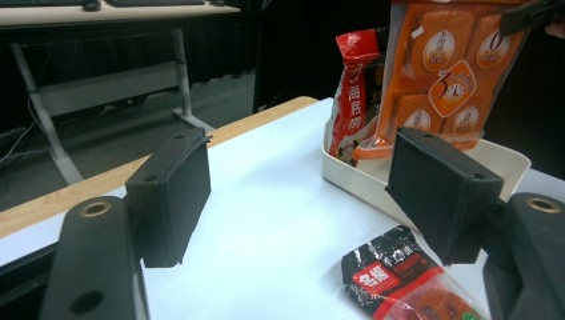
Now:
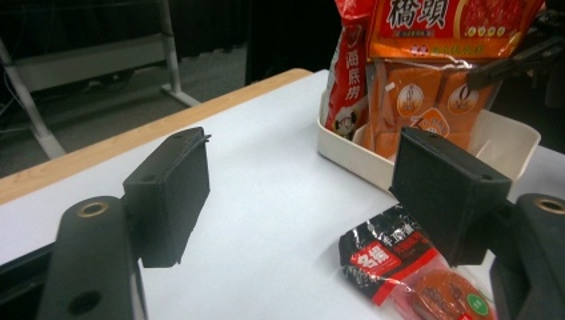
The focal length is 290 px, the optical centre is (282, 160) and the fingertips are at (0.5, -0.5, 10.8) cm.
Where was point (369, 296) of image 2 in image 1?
[370, 313]
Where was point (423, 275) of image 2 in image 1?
[420, 294]
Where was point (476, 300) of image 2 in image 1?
[471, 318]
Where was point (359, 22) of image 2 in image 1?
[359, 61]
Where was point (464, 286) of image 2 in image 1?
[460, 304]
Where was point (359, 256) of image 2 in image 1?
[361, 275]
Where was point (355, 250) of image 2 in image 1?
[356, 269]
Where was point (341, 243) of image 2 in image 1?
[344, 262]
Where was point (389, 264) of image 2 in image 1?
[389, 283]
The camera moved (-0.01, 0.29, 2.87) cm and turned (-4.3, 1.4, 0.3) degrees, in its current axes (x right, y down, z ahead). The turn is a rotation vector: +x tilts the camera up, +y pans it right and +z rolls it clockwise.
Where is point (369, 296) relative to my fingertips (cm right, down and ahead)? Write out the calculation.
In image 1: (370, 313)
Lens distortion: small
Without the rotation = (370, 313) rotated by (4.3, -1.4, -0.3) degrees = (360, 285)
Parallax in y = 285 - 296 = -11 px
Pixels from centre = 285 - 160 = 125 px
Depth = (focal length * move down - pixels from centre * move ahead) / parallax = (290 * 0.29 - 125 * 2.87) / (-11) = (84.1 - 358.75) / (-11) = -274.65 / (-11) = 25.0 cm
Right of the camera = (x - centre x) * depth / focal length = (369 - 282) * 25.0 / 290 = 7.5 cm
Down from the camera = (y - centre y) * depth / focal length = (296 - 160) * 25.0 / 290 = 11.7 cm
From the fingertips = (right, down, depth) - fingertips = (7.5, 11.7, 25.0) - (0.5, -0.5, 10.8) = (7.0, 12.2, 14.2) cm
Would closing now pinch that exact spot? no
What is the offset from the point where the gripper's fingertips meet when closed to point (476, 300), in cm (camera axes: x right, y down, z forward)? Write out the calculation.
In image 1: (471, 318)
Lens distortion: small
Without the rotation = (471, 318) rotated by (4.3, -1.4, -0.3) degrees = (455, 288)
Parallax in x = 455 - 476 = -21 px
Pixels from centre = 455 - 282 = 173 px
Depth = (focal length * move right - pixels from centre * move ahead) / parallax = (290 * (-0.01) - 173 * 2.87) / (-21) = (-2.9 - 496.51) / (-21) = -499.41 / (-21) = 23.8 cm
Right of the camera ~ 16.1 cm
Down from the camera ~ 11.6 cm
From the fingertips = (right, down, depth) - fingertips = (16.1, 11.6, 23.8) - (0.5, -0.5, 10.8) = (15.6, 12.1, 13.0) cm
Would closing now pinch that exact spot? no
